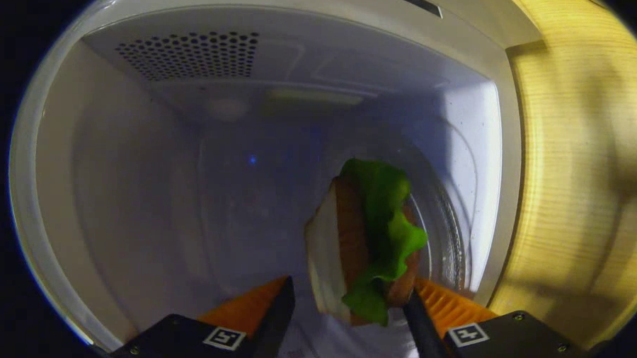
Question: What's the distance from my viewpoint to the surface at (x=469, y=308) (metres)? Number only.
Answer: 0.068

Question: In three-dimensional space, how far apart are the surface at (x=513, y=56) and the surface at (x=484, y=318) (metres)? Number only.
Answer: 0.169

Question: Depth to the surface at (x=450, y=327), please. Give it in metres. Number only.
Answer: 0.059

